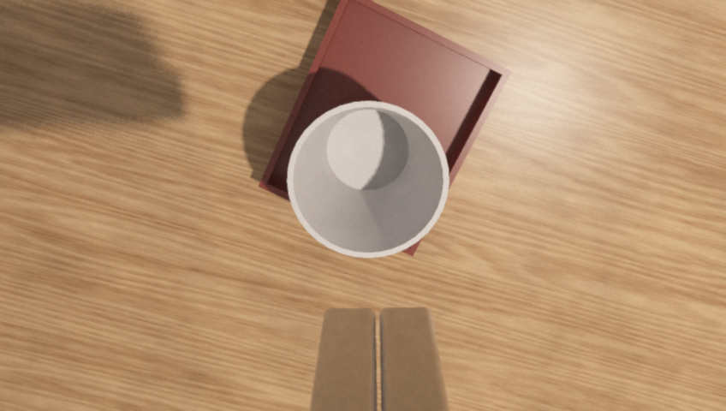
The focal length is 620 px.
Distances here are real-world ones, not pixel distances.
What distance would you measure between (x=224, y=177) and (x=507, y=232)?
7.87 inches

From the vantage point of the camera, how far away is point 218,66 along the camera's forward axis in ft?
1.312

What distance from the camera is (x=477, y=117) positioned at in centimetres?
39.5

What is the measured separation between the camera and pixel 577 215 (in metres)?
0.428

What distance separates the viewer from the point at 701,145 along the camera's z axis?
16.27 inches

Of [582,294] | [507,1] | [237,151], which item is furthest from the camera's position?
[582,294]

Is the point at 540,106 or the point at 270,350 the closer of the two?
the point at 540,106

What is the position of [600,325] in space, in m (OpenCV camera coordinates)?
(0.175, 0.088, 0.453)

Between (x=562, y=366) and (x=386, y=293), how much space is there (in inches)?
5.72

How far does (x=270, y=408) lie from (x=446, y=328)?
149 millimetres

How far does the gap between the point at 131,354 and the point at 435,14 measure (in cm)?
32.8

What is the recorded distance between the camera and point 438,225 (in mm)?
431

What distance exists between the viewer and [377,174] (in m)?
0.413

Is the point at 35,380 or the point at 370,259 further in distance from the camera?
the point at 35,380

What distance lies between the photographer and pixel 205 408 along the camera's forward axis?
0.474 m

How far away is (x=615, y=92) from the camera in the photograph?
0.403 meters

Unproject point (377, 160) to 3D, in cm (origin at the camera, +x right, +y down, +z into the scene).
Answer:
(1.0, -3.0, 41.0)
